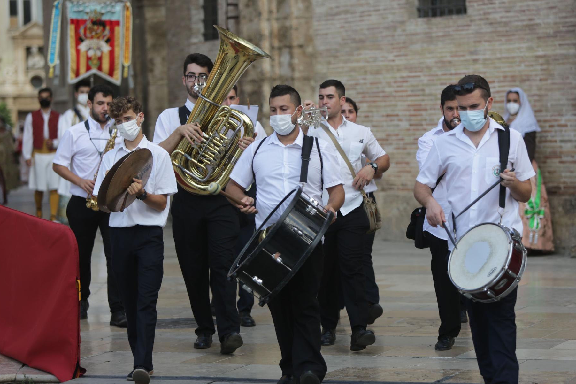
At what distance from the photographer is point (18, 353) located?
1325 cm

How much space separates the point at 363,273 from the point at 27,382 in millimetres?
3000

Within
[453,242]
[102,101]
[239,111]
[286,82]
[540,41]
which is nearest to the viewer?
[453,242]

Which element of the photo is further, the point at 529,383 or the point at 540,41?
the point at 540,41

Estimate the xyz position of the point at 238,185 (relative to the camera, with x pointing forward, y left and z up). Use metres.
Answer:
(12.38, 0.33, 0.05)

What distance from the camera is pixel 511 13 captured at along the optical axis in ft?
80.6

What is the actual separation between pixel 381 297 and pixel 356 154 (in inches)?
155

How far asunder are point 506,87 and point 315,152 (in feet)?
42.9

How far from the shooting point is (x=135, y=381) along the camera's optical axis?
11.6 metres

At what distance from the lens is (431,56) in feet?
86.4

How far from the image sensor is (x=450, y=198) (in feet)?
36.5

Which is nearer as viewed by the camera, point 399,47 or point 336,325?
point 336,325

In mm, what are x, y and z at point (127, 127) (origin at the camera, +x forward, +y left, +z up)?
(12508, 1075, 431)

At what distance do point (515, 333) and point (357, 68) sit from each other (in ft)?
58.4

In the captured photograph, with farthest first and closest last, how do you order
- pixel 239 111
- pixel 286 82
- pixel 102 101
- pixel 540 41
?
pixel 286 82
pixel 540 41
pixel 102 101
pixel 239 111

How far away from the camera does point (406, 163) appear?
89.3 feet

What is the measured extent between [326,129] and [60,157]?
3.11 metres

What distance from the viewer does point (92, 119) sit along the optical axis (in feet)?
56.1

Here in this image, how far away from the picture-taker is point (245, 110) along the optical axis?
14668 mm

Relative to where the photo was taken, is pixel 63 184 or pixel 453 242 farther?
pixel 63 184

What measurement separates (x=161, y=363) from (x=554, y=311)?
4420 millimetres

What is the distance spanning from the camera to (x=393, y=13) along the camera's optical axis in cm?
2717

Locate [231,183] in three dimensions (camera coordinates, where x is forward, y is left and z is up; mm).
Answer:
(12438, 376, 54)
